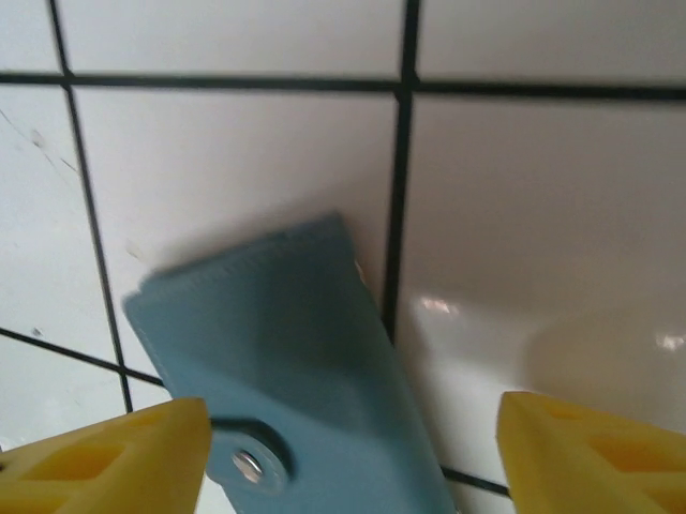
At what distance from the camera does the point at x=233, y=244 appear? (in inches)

Estimated at 4.7 inches.

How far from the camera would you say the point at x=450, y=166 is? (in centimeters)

Close to 9.1 centimeters.

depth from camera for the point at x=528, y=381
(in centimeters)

It's about 10.1 centimeters away.

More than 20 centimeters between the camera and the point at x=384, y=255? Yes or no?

no

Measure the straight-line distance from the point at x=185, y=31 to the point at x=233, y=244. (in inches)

It comes to 2.1 inches.

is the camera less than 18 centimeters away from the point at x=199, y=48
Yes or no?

yes

